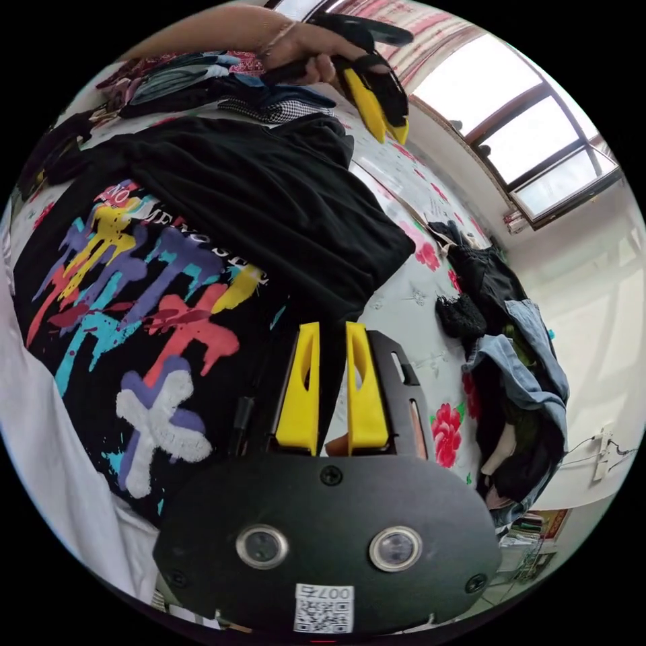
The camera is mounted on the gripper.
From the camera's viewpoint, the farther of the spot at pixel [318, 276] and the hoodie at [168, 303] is the spot at pixel [318, 276].
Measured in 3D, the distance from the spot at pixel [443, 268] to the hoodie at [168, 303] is 67.3 cm.
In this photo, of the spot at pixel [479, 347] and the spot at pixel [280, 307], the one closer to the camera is the spot at pixel [280, 307].
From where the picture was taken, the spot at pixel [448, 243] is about 53.2 cm away.
